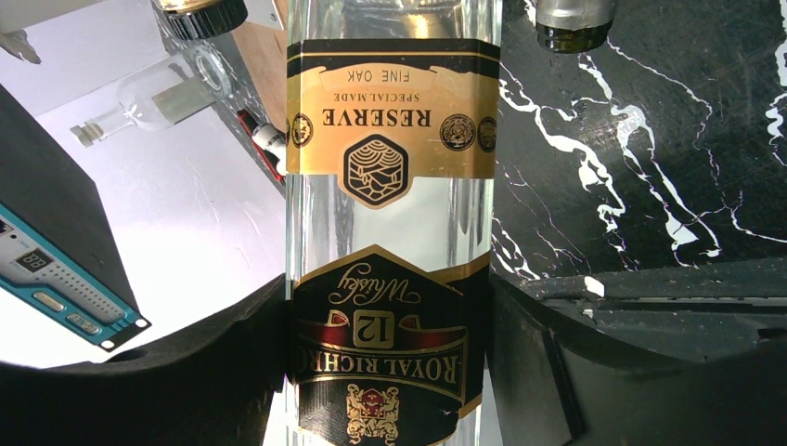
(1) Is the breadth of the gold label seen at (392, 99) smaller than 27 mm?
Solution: nope
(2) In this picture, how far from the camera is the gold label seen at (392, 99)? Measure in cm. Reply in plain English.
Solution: The z-distance from the camera to the gold label seen at (392, 99) is 10.8 cm.
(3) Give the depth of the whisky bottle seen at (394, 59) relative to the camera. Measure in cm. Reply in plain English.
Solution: The estimated depth of the whisky bottle seen at (394, 59) from the camera is 10.7 cm.
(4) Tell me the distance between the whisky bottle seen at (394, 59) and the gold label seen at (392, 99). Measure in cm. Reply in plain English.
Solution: The segment joining the whisky bottle seen at (394, 59) and the gold label seen at (392, 99) has a length of 1.0 cm.
